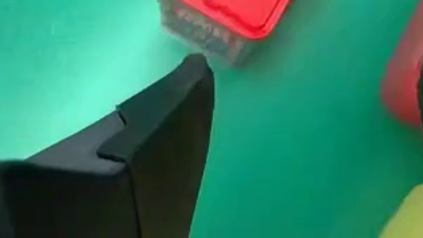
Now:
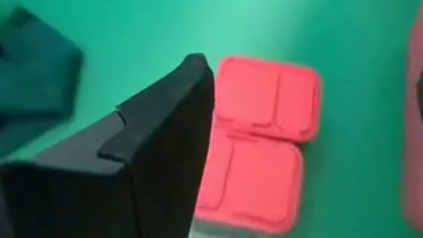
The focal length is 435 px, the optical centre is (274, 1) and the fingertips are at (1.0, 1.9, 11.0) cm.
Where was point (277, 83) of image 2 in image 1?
out of view
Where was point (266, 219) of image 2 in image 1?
[242, 20]
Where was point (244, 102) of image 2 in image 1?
out of view
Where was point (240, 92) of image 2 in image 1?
out of view
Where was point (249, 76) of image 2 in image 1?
out of view
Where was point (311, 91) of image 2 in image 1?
out of view
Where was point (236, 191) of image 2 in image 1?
out of view
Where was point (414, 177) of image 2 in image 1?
[408, 51]
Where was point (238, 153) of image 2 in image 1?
out of view
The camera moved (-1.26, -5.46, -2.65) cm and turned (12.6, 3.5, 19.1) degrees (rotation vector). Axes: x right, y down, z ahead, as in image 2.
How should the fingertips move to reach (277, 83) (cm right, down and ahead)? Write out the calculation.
Same point in image 1: out of view, so can't triangulate
Estimated depth ≈ 27.1 cm
Right of the camera = (x − centre x) × depth / focal length = (277 − 274) × 27.1 / 435 = 0.2 cm
Down from the camera = (y − centre y) × depth / focal length = (83 − 1) × 27.1 / 435 = 5.1 cm
From the fingertips = (right, down, depth) − fingertips = (0.2, 5.1, 27.1) − (1.0, 1.9, 11.0) = (-0.8, 3.2, 16.1) cm
Would closing now pinch that exact spot? no
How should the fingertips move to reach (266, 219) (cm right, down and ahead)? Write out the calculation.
Same point in image 1: (242, 20)
Lens distortion: small
Corrected for the turn = (242, 20) rotated by (-12.6, -3.5, -19.1) degrees = (238, 132)
Parallax in y = 132 − 219 = -87 px
Pixels from centre = 132 − 1 = 131 px
Depth = (focal length × move down − pixels from centre × move ahead) / parallax = (435 × (-5.46) − 131 × (-2.65)) / (-87) = (-2375.1 − (-347.15)) / (-87) = -2027.95 / (-87) = 23.3 cm
Right of the camera = (x − centre x) × depth / focal length = (266 − 274) × 23.3 / 435 = -0.4 cm
Down from the camera = (y − centre y) × depth / focal length = (219 − 1) × 23.3 / 435 = 11.7 cm
From the fingertips = (right, down, depth) − fingertips = (-0.4, 11.7, 23.3) − (1.0, 1.9, 11.0) = (-1.4, 9.8, 12.3) cm
Would closing now pinch that exact spot? no
